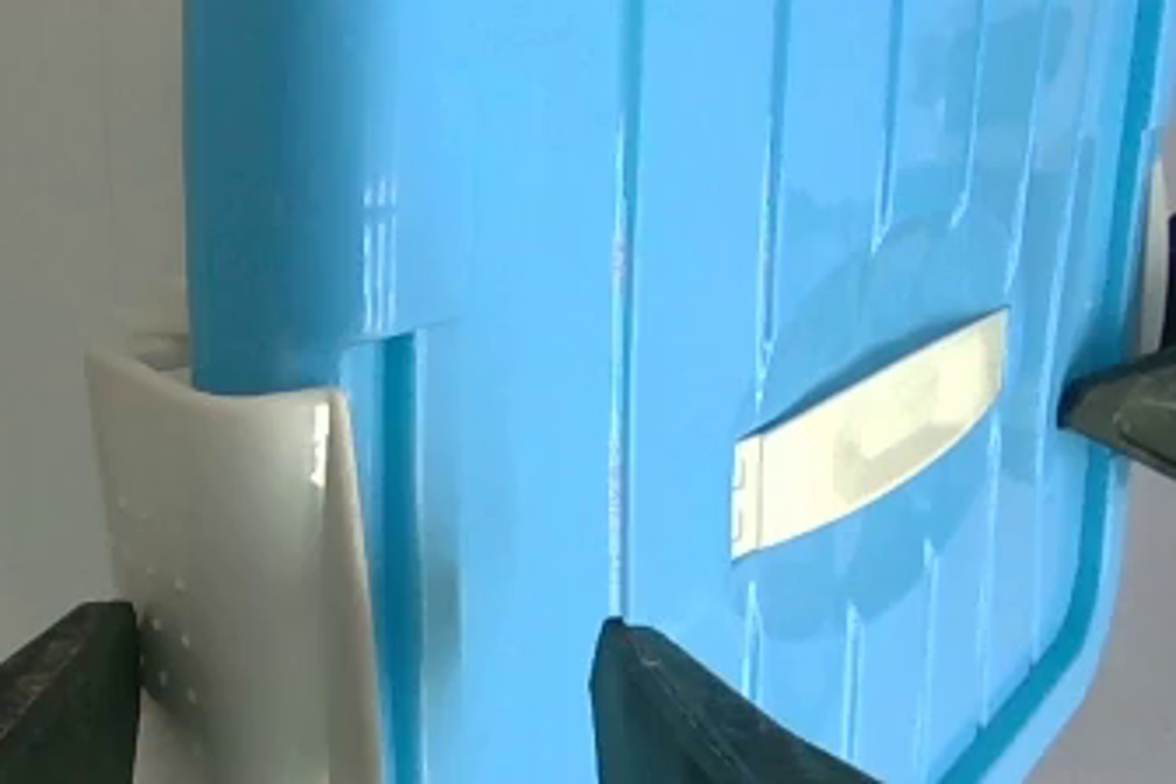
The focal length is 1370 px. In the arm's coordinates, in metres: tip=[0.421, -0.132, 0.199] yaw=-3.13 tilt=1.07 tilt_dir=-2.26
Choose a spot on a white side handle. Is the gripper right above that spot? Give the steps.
White side handle: at (232, 502)
Where the gripper would land: (365, 638)
Gap right in the picture ≈ -0.016 m
Gap up in the picture ≈ 0.016 m
Picture right, in the arm's axes = (cos(yaw), sin(yaw)) = (cos(-3.13), sin(-3.13)) = (-1.000, -0.012)
Picture up, in the arm's axes = (-sin(yaw), cos(yaw)) = (0.012, -1.000)
Move = gap right × picture right + gap up × picture up = -0.016 × (-1.000, -0.012) + 0.016 × (0.012, -1.000) = (0.016, -0.016) m
Goal = tip + move = (0.421, -0.132) + (0.016, -0.016) = (0.437, -0.148) m
Distance to move = √(0.016² + (-0.016)²) = 0.023 m
Lined up (within 0.02 m)? 0.023 ≥ 0.02, so no
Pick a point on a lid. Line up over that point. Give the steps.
Lid: at (684, 29)
Where the gripper would land: (365, 638)
Gap right in the picture ≈ 0.056 m
Gap up in the picture ≈ 0.071 m
Picture right, in the arm's axes = (cos(yaw), sin(yaw)) = (cos(-3.13), sin(-3.13)) = (-1.000, -0.012)
Picture up, in the arm's axes = (-sin(yaw), cos(yaw)) = (0.012, -1.000)
Move = gap right × picture right + gap up × picture up = 0.056 × (-1.000, -0.012) + 0.071 × (0.012, -1.000) = (-0.055, -0.072) m
Goal = tip + move = (0.421, -0.132) + (-0.055, -0.072) = (0.366, -0.204) m
Distance to move = √((-0.055)² + (-0.072)²) = 0.091 m
Lined up already (within 0.02 m)? 0.091 ≥ 0.02, so no
